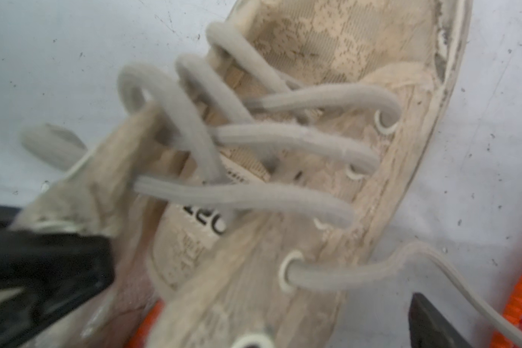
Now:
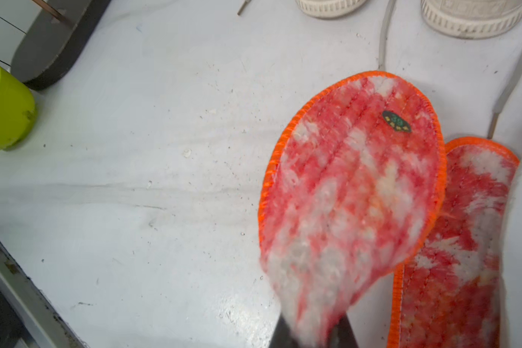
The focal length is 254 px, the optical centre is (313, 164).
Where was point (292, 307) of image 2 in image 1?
moved
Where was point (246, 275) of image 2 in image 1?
out of view
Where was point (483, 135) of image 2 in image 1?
out of view
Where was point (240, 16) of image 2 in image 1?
out of view
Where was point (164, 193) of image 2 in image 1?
hidden
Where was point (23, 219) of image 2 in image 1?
out of view
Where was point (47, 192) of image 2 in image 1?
out of view
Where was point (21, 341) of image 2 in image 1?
out of view
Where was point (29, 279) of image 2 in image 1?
out of view
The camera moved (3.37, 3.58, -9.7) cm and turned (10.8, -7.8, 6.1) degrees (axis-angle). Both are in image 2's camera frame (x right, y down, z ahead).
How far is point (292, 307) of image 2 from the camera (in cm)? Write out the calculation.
Same point in image 1: it moved, so can't triangulate
Depth by eye ≈ 7.2 cm
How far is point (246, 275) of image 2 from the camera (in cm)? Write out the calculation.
Same point in image 1: out of view, so can't triangulate
Depth by eye ≈ 20.2 cm
